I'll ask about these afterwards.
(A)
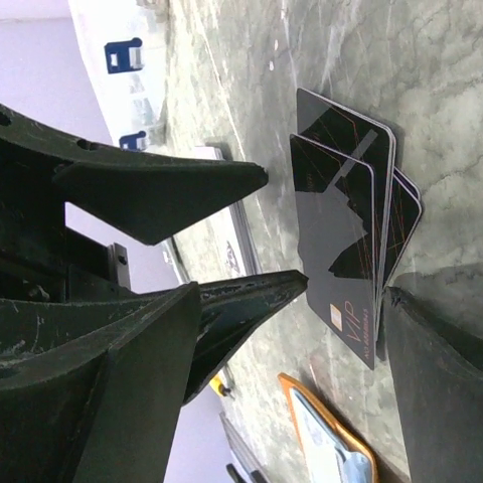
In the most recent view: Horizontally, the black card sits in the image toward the right.
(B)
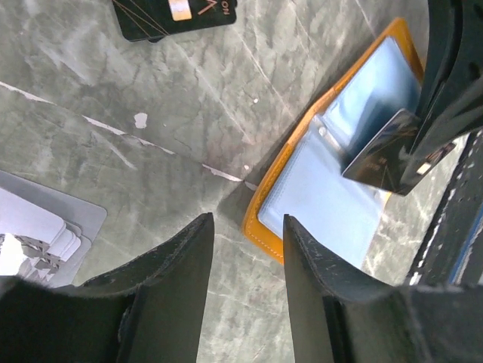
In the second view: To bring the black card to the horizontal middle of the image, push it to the right.
